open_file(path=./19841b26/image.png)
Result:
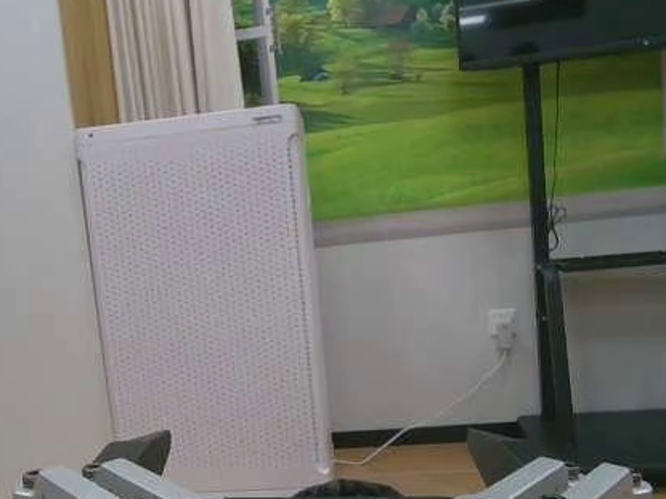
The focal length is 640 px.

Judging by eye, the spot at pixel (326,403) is 5.1 feet from the camera.
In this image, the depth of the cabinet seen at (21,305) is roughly 5.1 feet.
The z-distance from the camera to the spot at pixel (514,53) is 5.8 feet.
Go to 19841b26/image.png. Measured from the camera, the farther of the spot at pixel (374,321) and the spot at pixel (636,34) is the spot at pixel (374,321).
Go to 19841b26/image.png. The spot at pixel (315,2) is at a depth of 6.5 feet.
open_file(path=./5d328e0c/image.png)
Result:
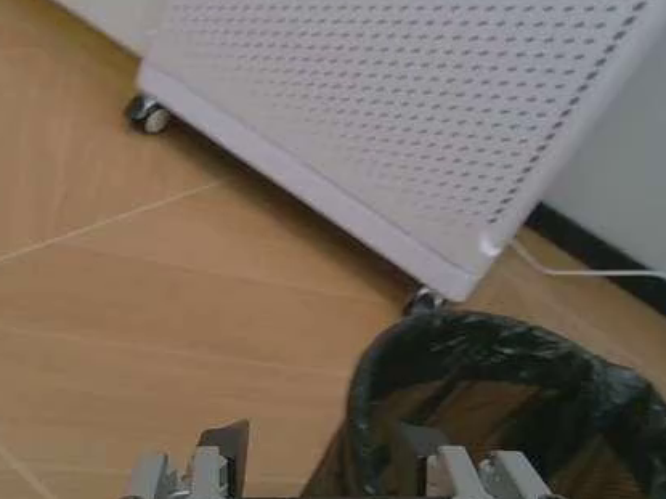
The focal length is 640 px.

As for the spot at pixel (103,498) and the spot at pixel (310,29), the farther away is the spot at pixel (310,29).
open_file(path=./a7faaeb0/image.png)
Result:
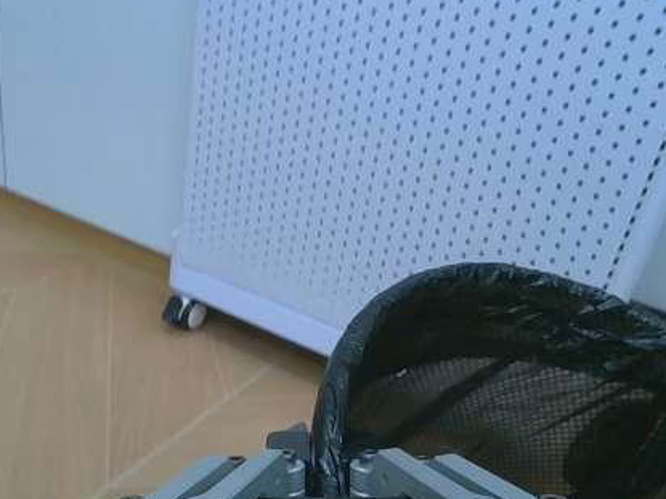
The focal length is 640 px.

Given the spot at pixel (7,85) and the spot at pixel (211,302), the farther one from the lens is the spot at pixel (7,85).
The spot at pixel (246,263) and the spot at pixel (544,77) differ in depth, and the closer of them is the spot at pixel (544,77).
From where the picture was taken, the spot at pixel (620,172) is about 1.9 feet away.
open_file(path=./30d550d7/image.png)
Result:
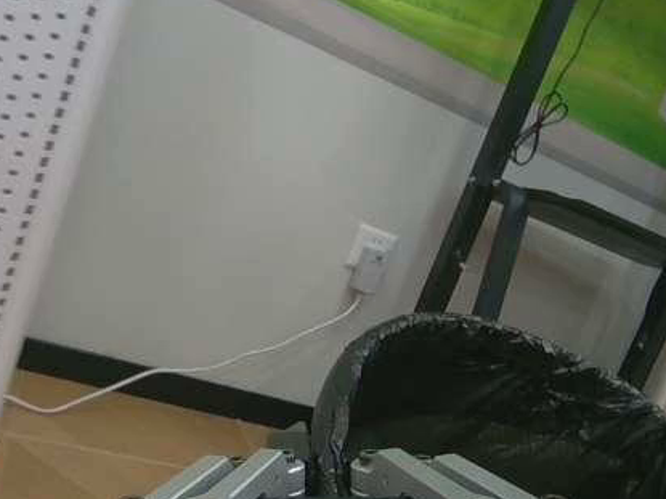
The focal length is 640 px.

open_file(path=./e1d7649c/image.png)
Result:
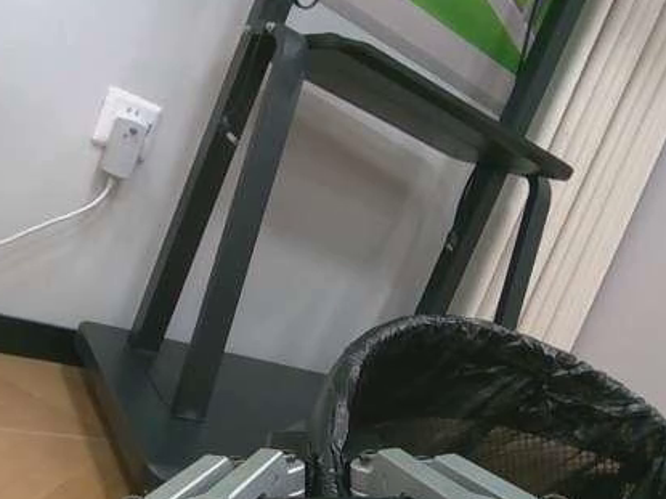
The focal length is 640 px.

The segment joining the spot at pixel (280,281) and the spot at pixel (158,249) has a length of 0.8 feet.
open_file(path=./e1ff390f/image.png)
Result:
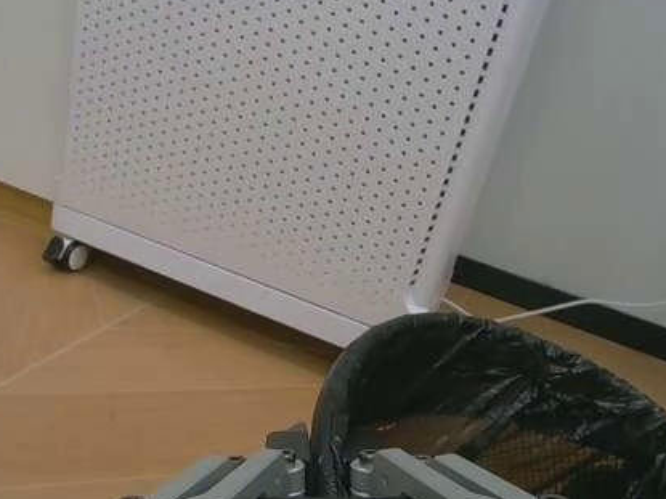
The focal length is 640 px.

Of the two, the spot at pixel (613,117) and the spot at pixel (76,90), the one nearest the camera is the spot at pixel (76,90).
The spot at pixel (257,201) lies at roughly 2.6 feet from the camera.
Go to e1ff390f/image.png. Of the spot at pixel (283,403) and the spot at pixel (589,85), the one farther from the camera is the spot at pixel (589,85).
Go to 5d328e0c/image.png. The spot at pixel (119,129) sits 2.9 feet from the camera.
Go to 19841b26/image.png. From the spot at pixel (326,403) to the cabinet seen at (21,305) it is 2.7 feet.
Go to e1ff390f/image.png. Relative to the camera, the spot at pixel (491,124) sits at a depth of 2.3 feet.
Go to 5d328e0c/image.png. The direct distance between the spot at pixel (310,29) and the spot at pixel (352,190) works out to 0.6 feet.
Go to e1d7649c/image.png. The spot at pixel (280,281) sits 3.8 feet from the camera.
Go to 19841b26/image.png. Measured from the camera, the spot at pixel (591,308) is 6.7 feet away.
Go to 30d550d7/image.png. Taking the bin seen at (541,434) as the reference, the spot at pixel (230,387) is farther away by 2.9 feet.
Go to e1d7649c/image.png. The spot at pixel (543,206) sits 3.5 feet from the camera.
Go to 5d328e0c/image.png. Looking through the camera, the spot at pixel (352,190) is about 2.6 feet away.
